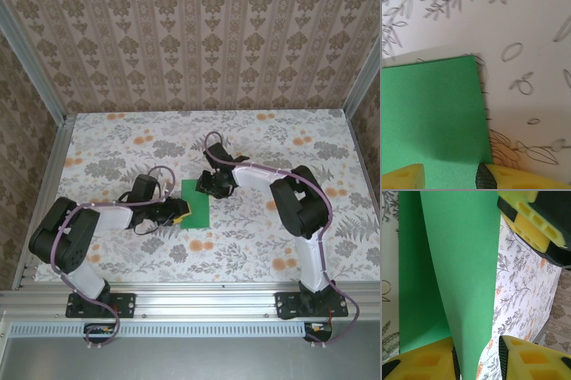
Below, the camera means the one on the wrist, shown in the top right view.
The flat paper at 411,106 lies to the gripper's left.
